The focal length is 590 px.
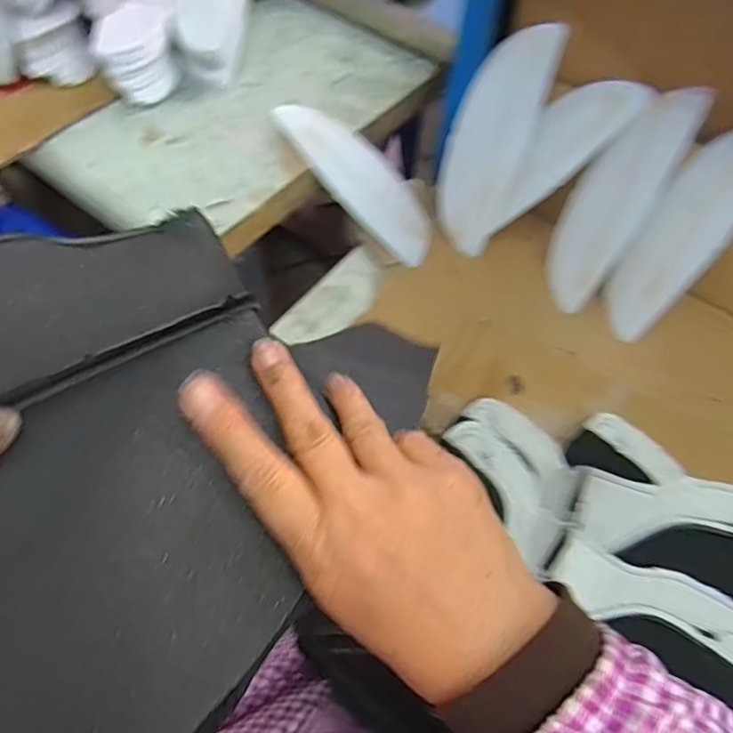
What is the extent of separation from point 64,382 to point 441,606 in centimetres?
16.3

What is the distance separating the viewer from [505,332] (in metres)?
0.562

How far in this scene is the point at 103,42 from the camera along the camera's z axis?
62.0cm

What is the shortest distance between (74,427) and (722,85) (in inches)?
22.34

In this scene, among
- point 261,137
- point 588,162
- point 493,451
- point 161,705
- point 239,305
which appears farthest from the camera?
point 261,137

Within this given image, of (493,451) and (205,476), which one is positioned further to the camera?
(493,451)

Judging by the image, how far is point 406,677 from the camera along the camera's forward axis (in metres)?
0.221

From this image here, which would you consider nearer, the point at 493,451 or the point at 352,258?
the point at 493,451

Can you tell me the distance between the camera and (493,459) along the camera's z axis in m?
0.453

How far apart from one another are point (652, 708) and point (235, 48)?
745 millimetres

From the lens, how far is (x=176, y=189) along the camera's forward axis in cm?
58.9

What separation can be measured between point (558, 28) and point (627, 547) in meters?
0.457

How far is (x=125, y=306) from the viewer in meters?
0.245

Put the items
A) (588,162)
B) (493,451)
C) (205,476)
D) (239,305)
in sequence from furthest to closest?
(588,162) > (493,451) > (239,305) > (205,476)

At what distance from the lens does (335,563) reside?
21.6 centimetres

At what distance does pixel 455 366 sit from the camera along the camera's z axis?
52.9cm

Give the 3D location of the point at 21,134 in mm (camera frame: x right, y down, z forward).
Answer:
(-359, -242, 612)

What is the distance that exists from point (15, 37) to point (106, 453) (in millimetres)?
628

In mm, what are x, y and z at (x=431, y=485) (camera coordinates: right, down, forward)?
(25, 46, 225)

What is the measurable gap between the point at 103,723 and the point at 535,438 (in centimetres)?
37.2

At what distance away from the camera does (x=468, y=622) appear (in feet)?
0.703

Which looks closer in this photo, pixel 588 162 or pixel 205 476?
pixel 205 476

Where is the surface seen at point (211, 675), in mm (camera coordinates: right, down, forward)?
(-49, 99, 187)
